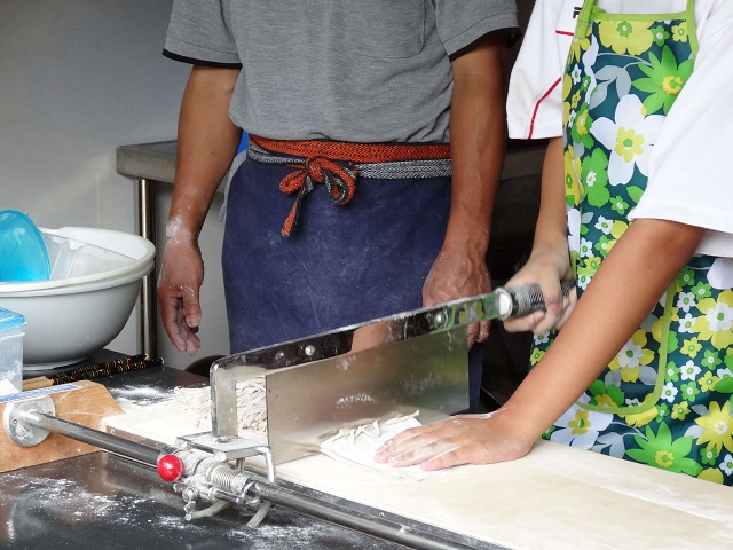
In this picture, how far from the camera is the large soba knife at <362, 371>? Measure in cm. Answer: 219.2 centimeters
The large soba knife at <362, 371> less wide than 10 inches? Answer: Yes
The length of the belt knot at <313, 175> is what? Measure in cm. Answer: 15.4 centimeters
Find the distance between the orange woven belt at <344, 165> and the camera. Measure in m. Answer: 2.756 meters
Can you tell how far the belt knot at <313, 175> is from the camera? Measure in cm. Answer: 276.0 centimeters
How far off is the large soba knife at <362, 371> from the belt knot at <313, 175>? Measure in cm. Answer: 63.9 centimeters
